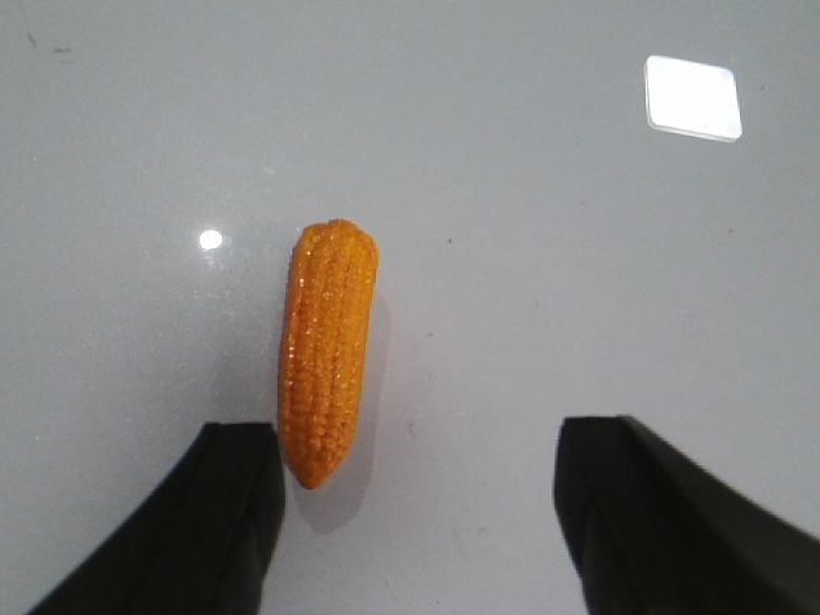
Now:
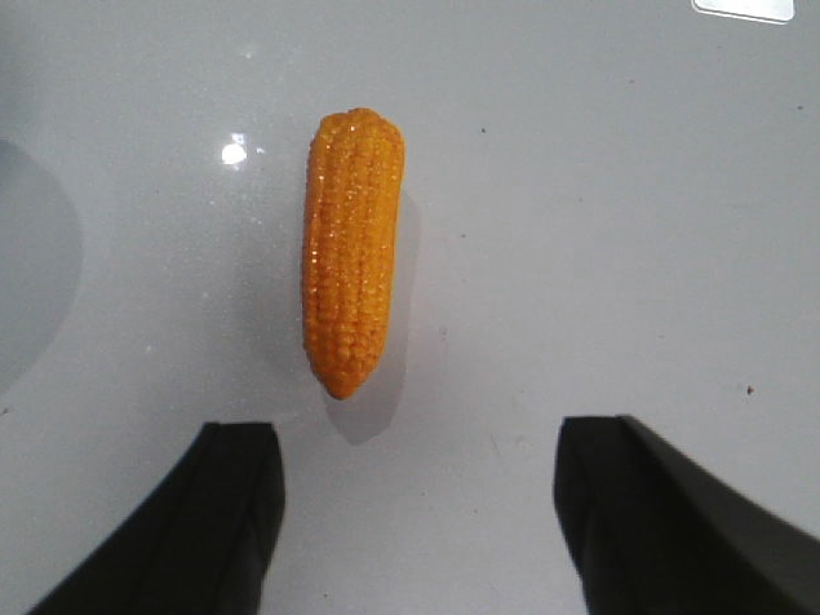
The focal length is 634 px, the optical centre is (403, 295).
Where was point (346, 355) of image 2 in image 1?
[317, 446]
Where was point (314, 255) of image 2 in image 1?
[291, 350]
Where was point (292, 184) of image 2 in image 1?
[273, 284]
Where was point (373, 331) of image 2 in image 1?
[344, 423]
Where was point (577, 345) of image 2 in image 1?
[534, 440]
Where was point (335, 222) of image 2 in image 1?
[312, 321]
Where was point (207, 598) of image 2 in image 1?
on the gripper
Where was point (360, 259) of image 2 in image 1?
[335, 355]
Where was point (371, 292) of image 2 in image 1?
[343, 386]
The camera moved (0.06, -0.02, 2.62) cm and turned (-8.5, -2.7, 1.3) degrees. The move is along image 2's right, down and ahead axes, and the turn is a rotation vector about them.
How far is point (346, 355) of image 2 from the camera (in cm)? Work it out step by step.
Match in image 1: (317, 446)
Lens distortion: small
With the camera's turn undone = (317, 446) rotated by (8.5, 2.7, -1.3) degrees = (351, 350)
Shift in x = 351 - 346 = 5 px, too small to triangulate
Depth ≈ 27.4 cm
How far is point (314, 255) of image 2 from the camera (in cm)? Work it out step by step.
Match in image 1: (291, 350)
Lens distortion: small
With the camera's turn undone = (291, 350) rotated by (8.5, 2.7, -1.3) degrees = (322, 258)
Shift in x = 322 - 314 = 8 px, too small to triangulate
Depth ≈ 28.1 cm
